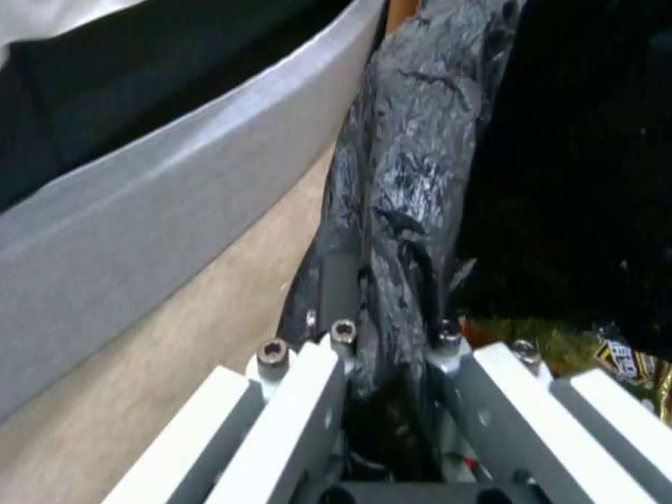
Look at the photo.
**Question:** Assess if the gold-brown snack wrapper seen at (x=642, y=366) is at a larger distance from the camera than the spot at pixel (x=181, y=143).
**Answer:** No

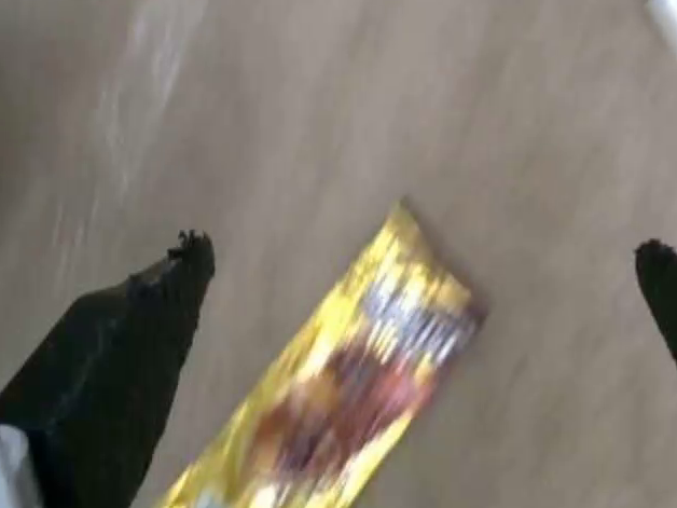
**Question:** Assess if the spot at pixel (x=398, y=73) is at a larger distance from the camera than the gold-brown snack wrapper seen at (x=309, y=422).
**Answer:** Yes

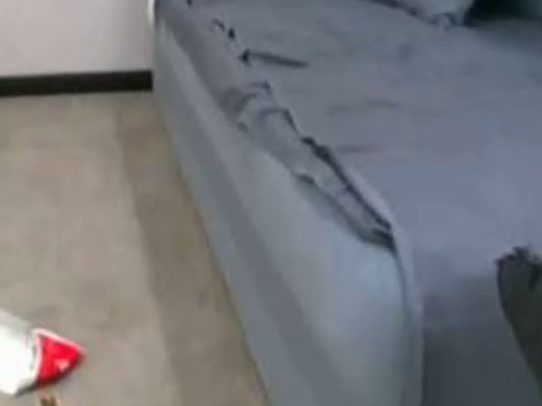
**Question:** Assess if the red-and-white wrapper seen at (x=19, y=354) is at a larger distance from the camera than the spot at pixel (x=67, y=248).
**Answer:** No

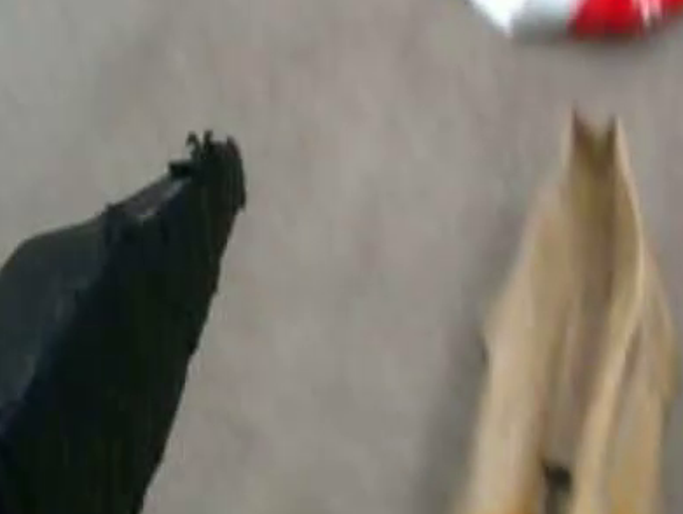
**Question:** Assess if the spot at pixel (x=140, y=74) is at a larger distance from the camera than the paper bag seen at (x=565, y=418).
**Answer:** Yes

